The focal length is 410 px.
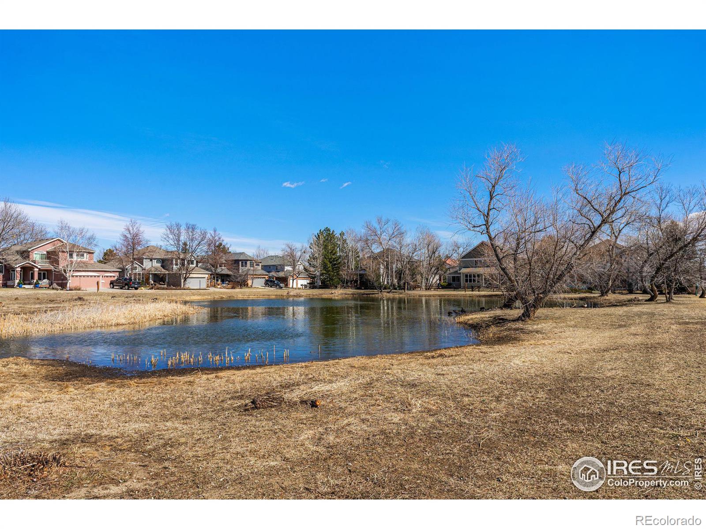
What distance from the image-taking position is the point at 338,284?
78.4 metres

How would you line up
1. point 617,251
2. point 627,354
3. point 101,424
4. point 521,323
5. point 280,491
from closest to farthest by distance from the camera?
point 280,491 → point 101,424 → point 627,354 → point 521,323 → point 617,251

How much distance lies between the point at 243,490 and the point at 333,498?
42.6 inches

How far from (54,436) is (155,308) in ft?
91.8

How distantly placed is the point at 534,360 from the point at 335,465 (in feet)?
27.6

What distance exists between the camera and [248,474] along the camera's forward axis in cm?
520

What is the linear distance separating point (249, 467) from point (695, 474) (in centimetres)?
548

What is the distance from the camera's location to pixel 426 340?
2083 centimetres

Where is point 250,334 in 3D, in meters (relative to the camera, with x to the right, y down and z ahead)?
(-6.15, 4.21, 24.67)

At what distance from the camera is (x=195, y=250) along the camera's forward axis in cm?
7806

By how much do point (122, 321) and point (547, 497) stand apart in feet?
94.9

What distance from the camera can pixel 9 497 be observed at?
4605mm

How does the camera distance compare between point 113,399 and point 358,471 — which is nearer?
point 358,471

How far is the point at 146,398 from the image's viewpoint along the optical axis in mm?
9180

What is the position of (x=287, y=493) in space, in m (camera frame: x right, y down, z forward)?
(-0.76, 2.62, 4.70)

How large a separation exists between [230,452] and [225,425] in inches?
53.4

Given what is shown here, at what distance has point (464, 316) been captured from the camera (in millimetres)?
29688

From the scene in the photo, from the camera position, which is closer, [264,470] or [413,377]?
[264,470]

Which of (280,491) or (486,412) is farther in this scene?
(486,412)

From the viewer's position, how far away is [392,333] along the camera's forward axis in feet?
78.7

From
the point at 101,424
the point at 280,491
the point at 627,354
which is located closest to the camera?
the point at 280,491

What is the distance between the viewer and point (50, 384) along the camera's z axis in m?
11.3

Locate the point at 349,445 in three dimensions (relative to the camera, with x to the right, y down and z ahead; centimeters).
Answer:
(-6, 269, 607)
